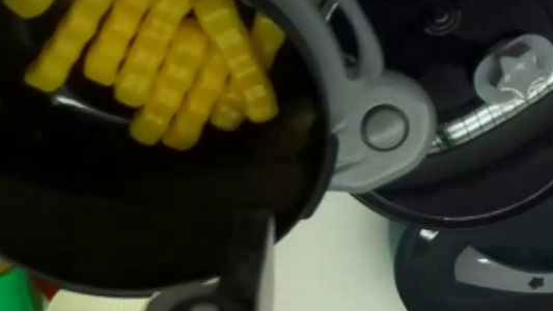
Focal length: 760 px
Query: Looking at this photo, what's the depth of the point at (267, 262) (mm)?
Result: 142
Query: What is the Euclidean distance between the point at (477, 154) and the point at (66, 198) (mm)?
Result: 156
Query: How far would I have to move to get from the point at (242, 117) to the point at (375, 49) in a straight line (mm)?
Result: 87
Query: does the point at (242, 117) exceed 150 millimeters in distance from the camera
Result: Yes.
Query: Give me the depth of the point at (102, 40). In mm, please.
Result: 269
